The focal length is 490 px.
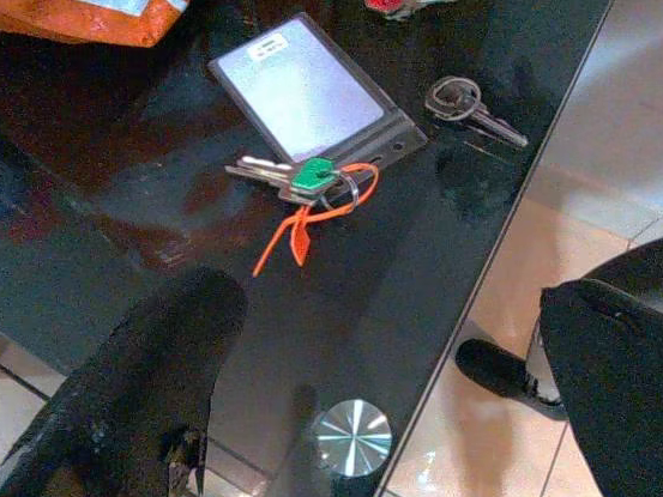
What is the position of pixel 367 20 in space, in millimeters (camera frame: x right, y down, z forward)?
(19, -119, 258)

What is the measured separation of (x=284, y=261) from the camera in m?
0.21

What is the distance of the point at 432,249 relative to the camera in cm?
21.6

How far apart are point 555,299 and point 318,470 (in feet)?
0.41

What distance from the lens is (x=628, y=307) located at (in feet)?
0.26

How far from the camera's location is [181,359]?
0.07 m

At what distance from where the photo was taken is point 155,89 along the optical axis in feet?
0.81

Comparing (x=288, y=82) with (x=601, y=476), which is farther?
(x=288, y=82)

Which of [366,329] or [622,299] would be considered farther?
[366,329]

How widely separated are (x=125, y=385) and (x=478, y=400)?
0.80 meters

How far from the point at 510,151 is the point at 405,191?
0.06 meters

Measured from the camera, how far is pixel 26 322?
211 mm

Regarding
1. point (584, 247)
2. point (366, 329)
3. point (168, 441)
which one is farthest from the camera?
point (584, 247)

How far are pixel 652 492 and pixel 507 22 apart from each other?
251mm

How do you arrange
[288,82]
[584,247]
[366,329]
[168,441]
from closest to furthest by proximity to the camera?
[168,441] → [366,329] → [288,82] → [584,247]

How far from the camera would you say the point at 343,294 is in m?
0.21

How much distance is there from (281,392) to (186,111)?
14.1 centimetres

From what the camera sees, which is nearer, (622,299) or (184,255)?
(622,299)

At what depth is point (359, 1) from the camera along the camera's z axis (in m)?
0.26

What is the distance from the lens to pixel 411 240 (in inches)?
8.53

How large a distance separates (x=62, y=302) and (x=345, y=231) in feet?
0.41

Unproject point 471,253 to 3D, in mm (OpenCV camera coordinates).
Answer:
(62, 2, 215)

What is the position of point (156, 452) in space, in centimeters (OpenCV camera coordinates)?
(-2.4, 2.8, 6.8)
